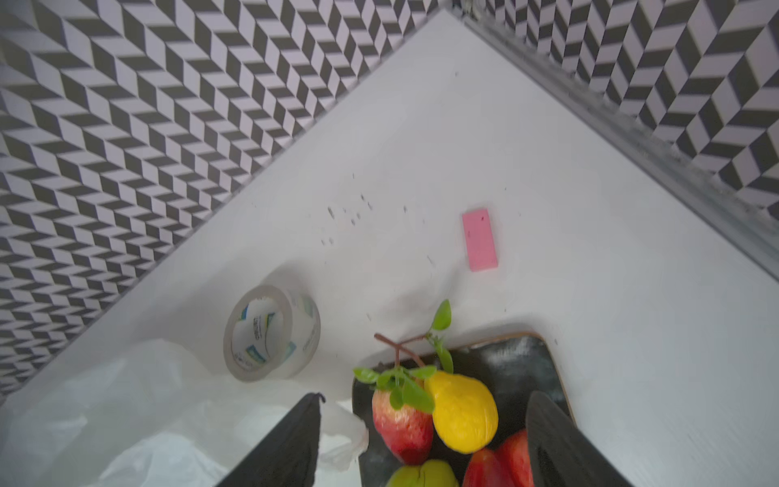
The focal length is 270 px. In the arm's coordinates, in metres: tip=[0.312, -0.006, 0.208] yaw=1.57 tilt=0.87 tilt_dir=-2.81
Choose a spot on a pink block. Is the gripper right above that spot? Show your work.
Pink block: pixel (479, 239)
Spot straight below the gripper: (470, 368)
Gap right in the image: about 0.022 m
Gap up in the image: about 0.119 m
Image right, in the arm's axes = (cos(yaw), sin(yaw)) = (cos(1.57), sin(1.57)) = (0.001, 1.000)
Image up, in the arm's axes = (-sin(yaw), cos(yaw)) = (-1.000, 0.001)
Move = gap right * image right + gap up * image up = 0.022 * (0.001, 1.000) + 0.119 * (-1.000, 0.001) = (-0.119, 0.022) m
Goal = tip + move = (0.312, -0.006) + (-0.119, 0.022) = (0.193, 0.016) m
Distance to move = sqrt((-0.119)^2 + 0.022^2) = 0.121 m
Lined up (within 0.02 m)? 0.121 >= 0.02, so no
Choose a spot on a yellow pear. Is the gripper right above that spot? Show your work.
Yellow pear: pixel (462, 415)
Spot straight below the gripper: (470, 368)
Gap right in the image: about -0.002 m
Gap up in the image: about -0.029 m
Image right, in the arm's axes = (cos(yaw), sin(yaw)) = (cos(1.57), sin(1.57)) = (0.001, 1.000)
Image up, in the arm's axes = (-sin(yaw), cos(yaw)) = (-1.000, 0.001)
Move = gap right * image right + gap up * image up = -0.002 * (0.001, 1.000) + (-0.029) * (-1.000, 0.001) = (0.029, -0.002) m
Goal = tip + move = (0.312, -0.006) + (0.029, -0.002) = (0.341, -0.008) m
Distance to move = sqrt(0.029^2 + (-0.002)^2) = 0.029 m
Lined up (within 0.02 m)? 0.029 >= 0.02, so no
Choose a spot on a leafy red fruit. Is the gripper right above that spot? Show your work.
Leafy red fruit: pixel (402, 425)
Spot straight below the gripper: (470, 368)
Gap right in the image: about -0.052 m
Gap up in the image: about -0.039 m
Image right, in the arm's axes = (cos(yaw), sin(yaw)) = (cos(1.57), sin(1.57)) = (0.001, 1.000)
Image up, in the arm's axes = (-sin(yaw), cos(yaw)) = (-1.000, 0.001)
Move = gap right * image right + gap up * image up = -0.052 * (0.001, 1.000) + (-0.039) * (-1.000, 0.001) = (0.039, -0.052) m
Goal = tip + move = (0.312, -0.006) + (0.039, -0.052) = (0.351, -0.058) m
Distance to move = sqrt(0.039^2 + (-0.052)^2) = 0.065 m
Lined up (within 0.02 m)? 0.065 >= 0.02, so no
